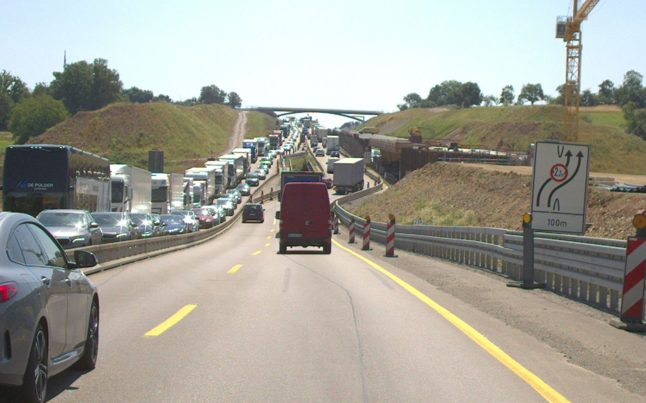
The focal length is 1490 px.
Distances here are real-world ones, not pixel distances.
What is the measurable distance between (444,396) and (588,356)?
3.98m

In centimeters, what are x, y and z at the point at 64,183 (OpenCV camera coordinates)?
(-961, -68, 5574)

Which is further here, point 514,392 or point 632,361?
point 632,361

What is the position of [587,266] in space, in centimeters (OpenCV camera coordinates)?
(468, 114, 2641)

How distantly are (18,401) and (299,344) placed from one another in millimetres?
6689

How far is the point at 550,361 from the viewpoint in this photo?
14.7m

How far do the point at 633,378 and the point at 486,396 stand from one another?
207cm

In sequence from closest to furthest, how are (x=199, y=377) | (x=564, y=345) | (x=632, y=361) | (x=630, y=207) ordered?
1. (x=199, y=377)
2. (x=632, y=361)
3. (x=564, y=345)
4. (x=630, y=207)

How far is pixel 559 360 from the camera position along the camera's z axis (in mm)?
14746

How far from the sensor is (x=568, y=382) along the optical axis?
1285cm

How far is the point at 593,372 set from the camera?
45.3 feet

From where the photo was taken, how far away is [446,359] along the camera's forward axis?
14.5 meters

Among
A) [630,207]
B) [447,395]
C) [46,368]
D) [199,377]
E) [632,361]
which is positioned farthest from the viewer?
[630,207]

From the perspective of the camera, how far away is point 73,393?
37.5ft

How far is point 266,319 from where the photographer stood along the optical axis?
19.3 meters

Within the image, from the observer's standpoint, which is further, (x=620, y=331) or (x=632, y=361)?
(x=620, y=331)

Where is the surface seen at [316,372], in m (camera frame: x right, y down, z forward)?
(-0.06, 1.52, 13.33)

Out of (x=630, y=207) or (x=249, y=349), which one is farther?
(x=630, y=207)

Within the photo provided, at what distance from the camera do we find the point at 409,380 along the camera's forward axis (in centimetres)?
1269

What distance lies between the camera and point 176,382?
12353 millimetres

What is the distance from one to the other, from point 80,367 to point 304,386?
1.82 metres

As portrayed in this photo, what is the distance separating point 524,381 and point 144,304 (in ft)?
31.2

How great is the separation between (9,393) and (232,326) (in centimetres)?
886
